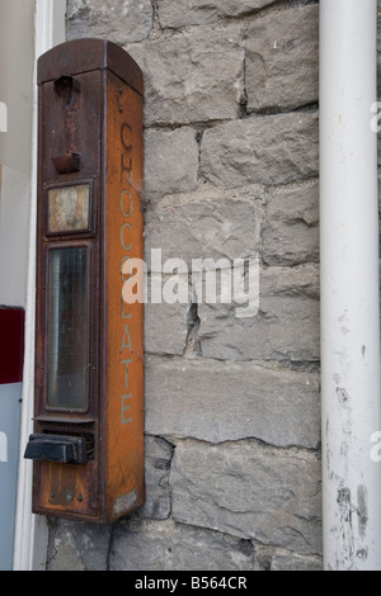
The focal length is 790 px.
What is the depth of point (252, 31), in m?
1.434
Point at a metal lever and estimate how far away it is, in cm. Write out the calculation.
Position in the image: (56, 449)
Edge pixels: (27, 447), (85, 450)
Size in pixels = √((85 − 27)² + (450 − 447)²) = 58 px
Actual size ≈ 9.8 cm
Depth = focal length × actual size ÷ size in pixels = 790 × 9.8 ÷ 58 = 133.5 cm
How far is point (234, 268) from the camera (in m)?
1.430
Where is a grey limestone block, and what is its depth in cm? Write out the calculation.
Position in the image: (249, 492)
Edge pixels: (172, 471), (320, 512)
Size in pixels = √((320 − 172)² + (512 − 471)²) = 154 px
Actual size ≈ 27.2 cm
Depth = focal length × actual size ÷ size in pixels = 790 × 27.2 ÷ 154 = 139.5 cm
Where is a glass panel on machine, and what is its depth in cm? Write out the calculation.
Position in the image: (67, 329)
Edge pixels: (67, 408), (69, 249)
Size in pixels = √((69 − 67)² + (408 − 249)²) = 159 px
Actual size ≈ 27.8 cm
Depth = focal length × actual size ÷ size in pixels = 790 × 27.8 ÷ 159 = 138.1 cm
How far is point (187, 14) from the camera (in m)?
1.492
